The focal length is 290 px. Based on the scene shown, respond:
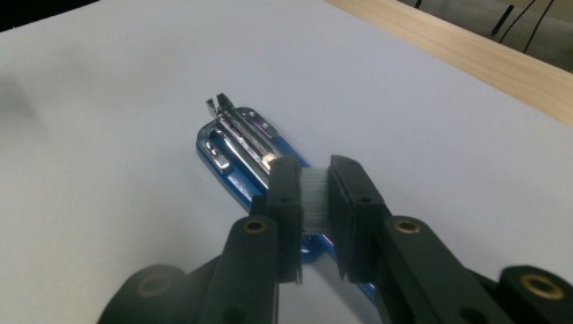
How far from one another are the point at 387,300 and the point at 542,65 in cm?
35.9

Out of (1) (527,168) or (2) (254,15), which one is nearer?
(1) (527,168)

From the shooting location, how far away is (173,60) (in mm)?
316

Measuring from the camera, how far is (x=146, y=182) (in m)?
0.224

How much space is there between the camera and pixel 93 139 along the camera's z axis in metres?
0.255

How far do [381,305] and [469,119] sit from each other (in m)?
0.221

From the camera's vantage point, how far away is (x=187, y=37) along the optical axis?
1.120 feet

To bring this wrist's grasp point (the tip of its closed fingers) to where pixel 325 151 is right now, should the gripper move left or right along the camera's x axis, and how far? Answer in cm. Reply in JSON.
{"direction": "right", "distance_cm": 2.2}

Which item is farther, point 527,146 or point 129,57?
point 129,57

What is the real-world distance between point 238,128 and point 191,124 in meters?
0.071

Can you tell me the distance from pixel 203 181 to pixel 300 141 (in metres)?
0.082

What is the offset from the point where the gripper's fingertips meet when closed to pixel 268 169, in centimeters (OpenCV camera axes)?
(-2.0, -0.4, 7.5)

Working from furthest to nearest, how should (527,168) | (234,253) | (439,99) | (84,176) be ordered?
(439,99) → (84,176) → (527,168) → (234,253)

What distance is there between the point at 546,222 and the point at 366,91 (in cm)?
16.0

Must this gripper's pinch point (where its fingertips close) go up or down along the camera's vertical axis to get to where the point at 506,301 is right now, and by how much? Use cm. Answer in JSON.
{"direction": "down", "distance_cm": 1.9}

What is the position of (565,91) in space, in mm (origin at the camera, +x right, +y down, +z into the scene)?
(264, -67, 275)

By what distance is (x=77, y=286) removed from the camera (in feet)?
0.596

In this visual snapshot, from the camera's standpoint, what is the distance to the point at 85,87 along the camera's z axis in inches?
11.79

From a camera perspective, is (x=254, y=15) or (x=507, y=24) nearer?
(x=254, y=15)

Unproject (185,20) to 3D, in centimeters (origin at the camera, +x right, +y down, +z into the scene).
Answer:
(-12.4, -17.7, 36.4)

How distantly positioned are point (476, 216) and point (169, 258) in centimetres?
20.0

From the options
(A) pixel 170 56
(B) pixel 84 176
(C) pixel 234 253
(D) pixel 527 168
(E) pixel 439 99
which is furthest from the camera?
(A) pixel 170 56

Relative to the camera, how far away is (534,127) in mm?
227

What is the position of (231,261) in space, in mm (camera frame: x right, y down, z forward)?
(-11, 20, 59)

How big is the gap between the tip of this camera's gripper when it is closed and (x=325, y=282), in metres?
0.088

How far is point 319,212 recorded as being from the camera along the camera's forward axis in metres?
0.098

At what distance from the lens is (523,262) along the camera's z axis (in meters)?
0.170
